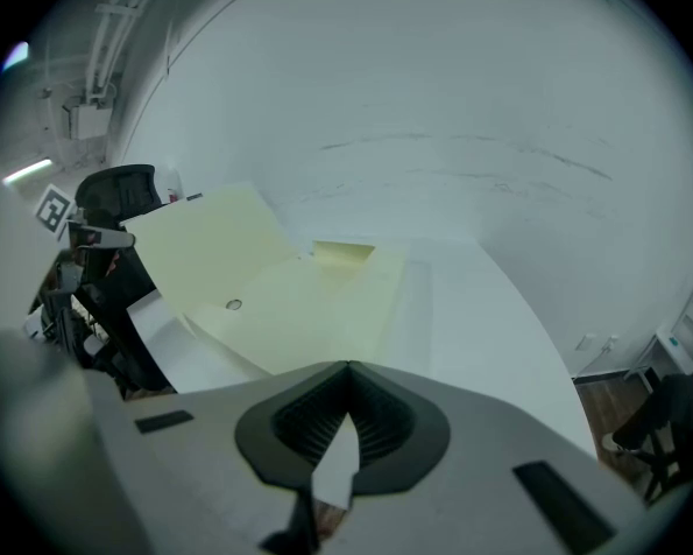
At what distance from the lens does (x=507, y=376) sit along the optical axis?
13.3 centimetres

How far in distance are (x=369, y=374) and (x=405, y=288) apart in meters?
0.24

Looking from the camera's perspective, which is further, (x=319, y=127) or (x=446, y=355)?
(x=319, y=127)

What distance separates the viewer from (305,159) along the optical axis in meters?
0.55

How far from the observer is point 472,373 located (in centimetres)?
14.9

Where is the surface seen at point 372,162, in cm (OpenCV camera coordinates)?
(7.6, -35.2, 48.2)

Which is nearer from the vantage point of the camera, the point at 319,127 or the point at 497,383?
the point at 497,383

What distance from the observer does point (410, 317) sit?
0.24 m

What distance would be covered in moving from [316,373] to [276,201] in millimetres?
729

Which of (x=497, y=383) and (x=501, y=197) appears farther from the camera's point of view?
(x=501, y=197)

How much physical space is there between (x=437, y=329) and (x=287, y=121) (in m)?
0.77

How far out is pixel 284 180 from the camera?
1.997ft

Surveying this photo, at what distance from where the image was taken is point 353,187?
538mm

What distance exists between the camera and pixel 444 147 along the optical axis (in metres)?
0.39

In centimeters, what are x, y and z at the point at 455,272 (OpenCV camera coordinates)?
(23.0, -1.2, 33.3)

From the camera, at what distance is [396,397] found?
0.07 meters

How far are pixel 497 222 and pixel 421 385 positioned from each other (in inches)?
23.28
